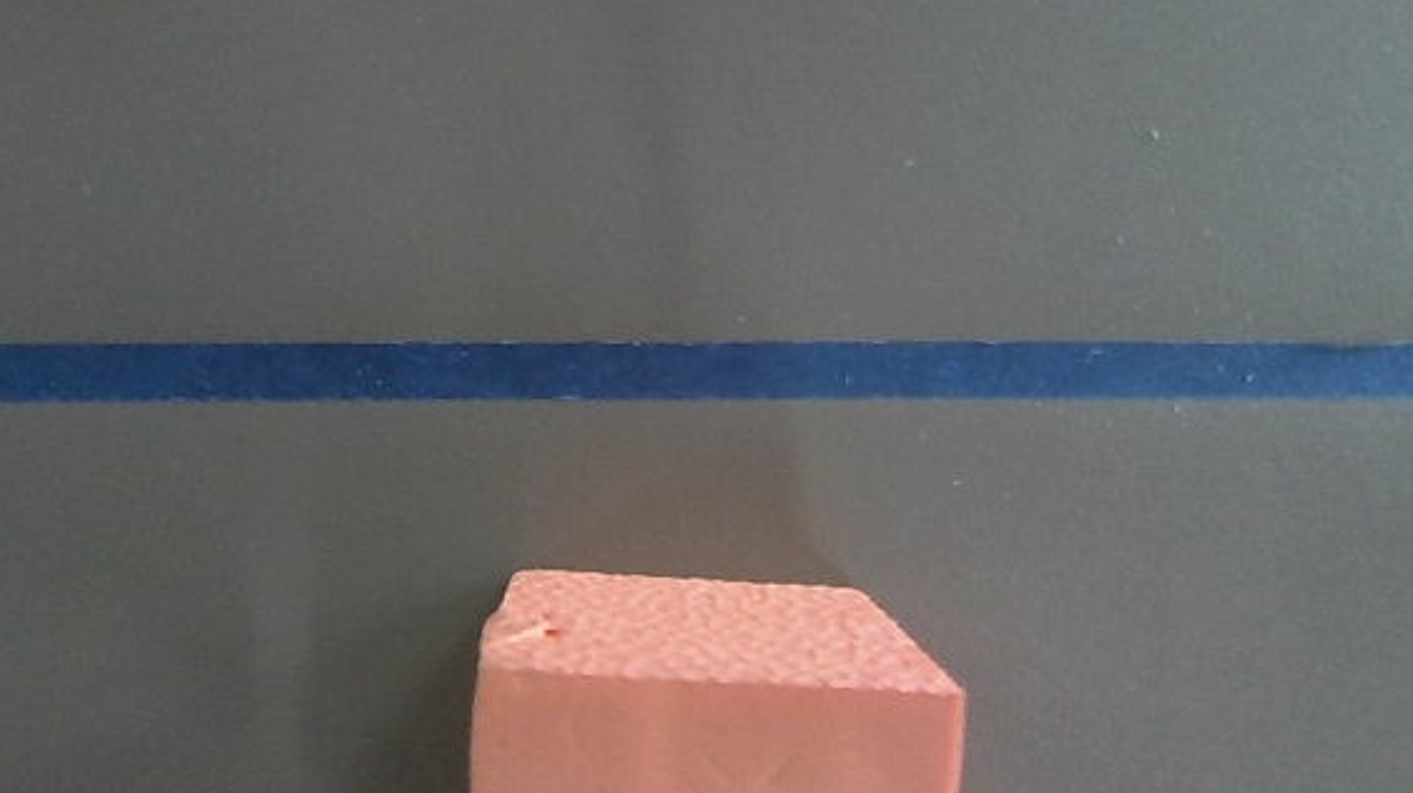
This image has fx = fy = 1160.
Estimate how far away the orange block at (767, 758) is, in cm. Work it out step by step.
True size ~ 5.7 cm
Opposite edges: (472, 749), (959, 764)
Apparent size = sqrt((959 - 472)**2 + (764 - 749)**2) = 487 px
Distance = focal length * true size / apparent size = 1160 * 5.7 / 487 = 13.6 cm
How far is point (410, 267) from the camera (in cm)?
19.8
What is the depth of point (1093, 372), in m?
0.202
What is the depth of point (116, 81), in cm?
19.6
